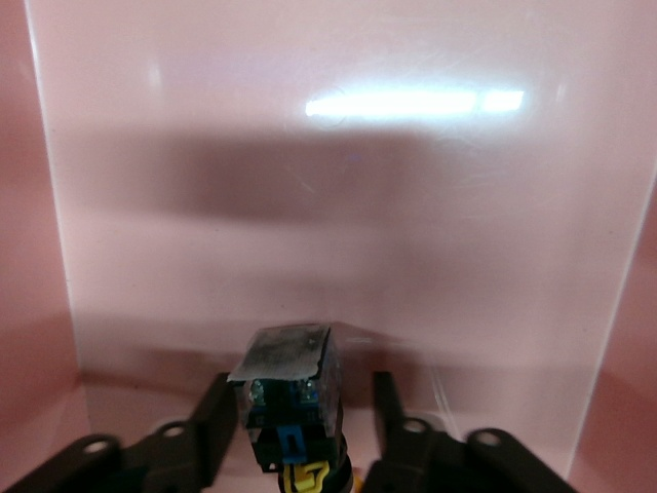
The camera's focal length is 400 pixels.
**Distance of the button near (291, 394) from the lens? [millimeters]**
127

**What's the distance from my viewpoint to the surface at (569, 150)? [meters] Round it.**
0.13

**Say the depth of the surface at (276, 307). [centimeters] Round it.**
16

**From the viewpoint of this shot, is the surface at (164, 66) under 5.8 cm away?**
No.

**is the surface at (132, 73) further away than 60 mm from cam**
Yes.

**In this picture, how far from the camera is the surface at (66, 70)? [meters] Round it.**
0.14

